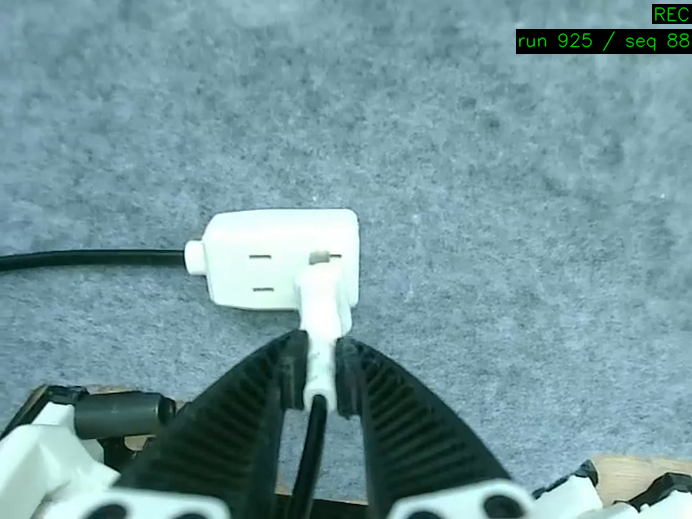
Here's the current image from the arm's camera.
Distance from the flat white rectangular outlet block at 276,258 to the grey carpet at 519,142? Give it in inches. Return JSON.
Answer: {"result_in": 3.3}
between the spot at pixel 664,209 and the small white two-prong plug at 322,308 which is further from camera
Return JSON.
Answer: {"result": "spot at pixel 664,209"}
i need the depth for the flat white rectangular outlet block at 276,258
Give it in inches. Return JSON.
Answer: {"result_in": 6.0}
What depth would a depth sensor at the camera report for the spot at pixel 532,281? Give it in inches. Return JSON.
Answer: {"result_in": 7.0}
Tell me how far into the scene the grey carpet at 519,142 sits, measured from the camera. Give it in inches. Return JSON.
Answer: {"result_in": 6.1}
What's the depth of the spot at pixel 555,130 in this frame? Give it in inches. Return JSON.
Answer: {"result_in": 6.0}
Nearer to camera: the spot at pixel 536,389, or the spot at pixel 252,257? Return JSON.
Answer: {"result": "spot at pixel 252,257"}
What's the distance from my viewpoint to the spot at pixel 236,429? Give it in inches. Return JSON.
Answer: {"result_in": 3.7}
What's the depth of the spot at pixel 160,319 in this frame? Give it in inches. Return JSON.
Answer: {"result_in": 7.1}
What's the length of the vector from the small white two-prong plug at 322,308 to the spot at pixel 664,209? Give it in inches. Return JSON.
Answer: {"result_in": 4.8}
